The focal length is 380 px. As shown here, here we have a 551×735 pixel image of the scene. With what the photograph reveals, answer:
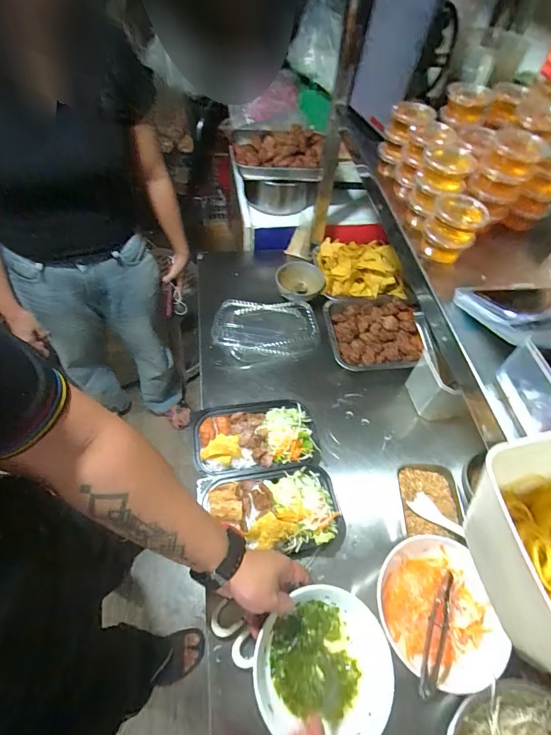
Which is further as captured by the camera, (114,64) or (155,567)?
(155,567)

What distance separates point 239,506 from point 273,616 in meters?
0.15

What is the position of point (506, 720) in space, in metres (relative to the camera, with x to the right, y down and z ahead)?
(0.296, 0.452, 0.485)

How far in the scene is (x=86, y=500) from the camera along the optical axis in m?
0.37

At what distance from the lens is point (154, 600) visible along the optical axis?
125.5 cm

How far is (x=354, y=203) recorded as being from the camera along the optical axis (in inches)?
42.12

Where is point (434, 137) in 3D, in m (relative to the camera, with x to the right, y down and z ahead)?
(0.207, -0.300, 0.493)

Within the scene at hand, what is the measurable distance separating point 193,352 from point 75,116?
0.93 metres

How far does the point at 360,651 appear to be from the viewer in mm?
524

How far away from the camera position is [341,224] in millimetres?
1017

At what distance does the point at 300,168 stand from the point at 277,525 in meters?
0.77

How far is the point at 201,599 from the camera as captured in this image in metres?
1.26

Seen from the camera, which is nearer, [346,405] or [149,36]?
[346,405]

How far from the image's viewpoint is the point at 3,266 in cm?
86.8

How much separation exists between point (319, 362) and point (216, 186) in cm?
167.5

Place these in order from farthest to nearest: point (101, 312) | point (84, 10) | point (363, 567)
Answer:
point (101, 312)
point (363, 567)
point (84, 10)

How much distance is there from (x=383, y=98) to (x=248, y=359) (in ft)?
2.02

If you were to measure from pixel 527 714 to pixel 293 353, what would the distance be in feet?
2.17

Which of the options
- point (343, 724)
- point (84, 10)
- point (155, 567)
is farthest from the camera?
point (155, 567)

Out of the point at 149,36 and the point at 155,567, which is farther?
the point at 155,567

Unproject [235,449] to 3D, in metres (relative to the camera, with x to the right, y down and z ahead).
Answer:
(-0.070, 0.143, 0.658)

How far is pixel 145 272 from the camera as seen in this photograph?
0.97m

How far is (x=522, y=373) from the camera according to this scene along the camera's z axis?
13.77 inches
